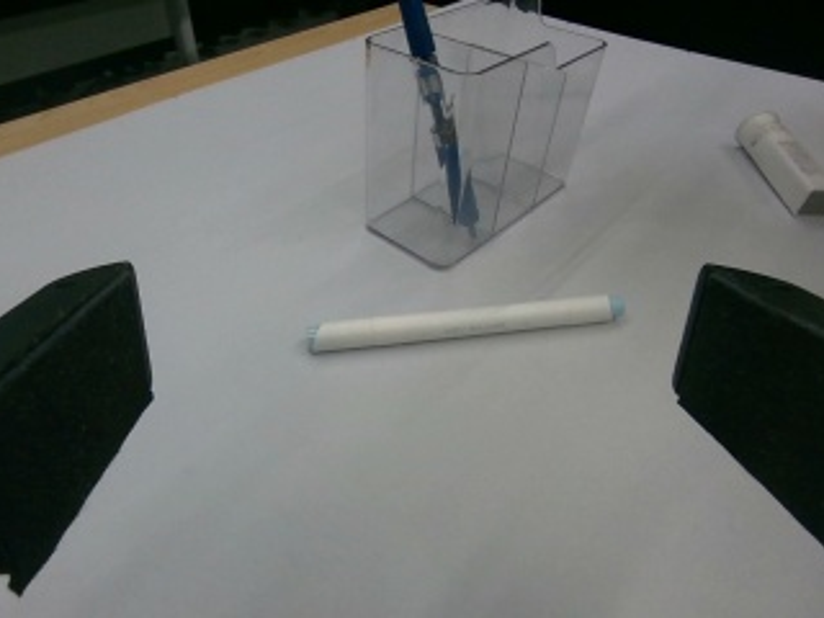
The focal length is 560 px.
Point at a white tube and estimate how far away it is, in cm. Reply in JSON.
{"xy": [485, 320], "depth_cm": 25.1}
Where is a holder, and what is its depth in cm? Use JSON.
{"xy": [513, 73], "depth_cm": 23.8}
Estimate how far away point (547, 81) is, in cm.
26.2
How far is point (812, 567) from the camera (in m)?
0.180
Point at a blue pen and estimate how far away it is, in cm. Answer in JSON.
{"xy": [467, 196], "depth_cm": 26.4}
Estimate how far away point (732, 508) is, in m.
0.195
